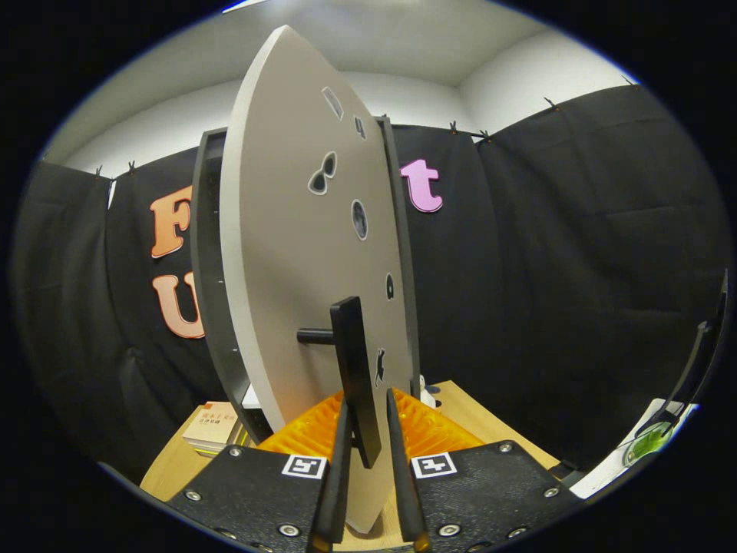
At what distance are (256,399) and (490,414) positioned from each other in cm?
66.1

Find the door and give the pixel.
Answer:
(300,292)

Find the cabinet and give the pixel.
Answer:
(208, 276)

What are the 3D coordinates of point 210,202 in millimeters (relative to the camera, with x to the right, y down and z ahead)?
(-268, -148, 352)

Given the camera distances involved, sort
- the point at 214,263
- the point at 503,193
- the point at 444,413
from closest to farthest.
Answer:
the point at 214,263 → the point at 444,413 → the point at 503,193

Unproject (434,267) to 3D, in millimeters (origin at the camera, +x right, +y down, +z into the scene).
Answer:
(241, -38, 893)

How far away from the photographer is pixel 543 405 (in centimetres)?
74.9

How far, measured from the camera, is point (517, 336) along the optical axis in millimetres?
917

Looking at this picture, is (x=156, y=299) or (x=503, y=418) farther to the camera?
(x=503, y=418)

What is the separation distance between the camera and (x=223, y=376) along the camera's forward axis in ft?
1.164

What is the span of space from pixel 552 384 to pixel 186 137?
6.885 ft

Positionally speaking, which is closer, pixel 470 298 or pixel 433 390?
pixel 433 390

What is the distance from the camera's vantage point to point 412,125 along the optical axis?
2.843 feet

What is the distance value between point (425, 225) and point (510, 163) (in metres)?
0.512

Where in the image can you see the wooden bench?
[177,468]

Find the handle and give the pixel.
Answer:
(355, 376)

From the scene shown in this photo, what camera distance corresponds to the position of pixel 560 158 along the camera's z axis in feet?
1.997

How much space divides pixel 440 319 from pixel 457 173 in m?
0.671

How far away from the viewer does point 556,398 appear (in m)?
0.694

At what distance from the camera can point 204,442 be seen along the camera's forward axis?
39.7 centimetres

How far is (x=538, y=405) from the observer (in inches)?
30.56
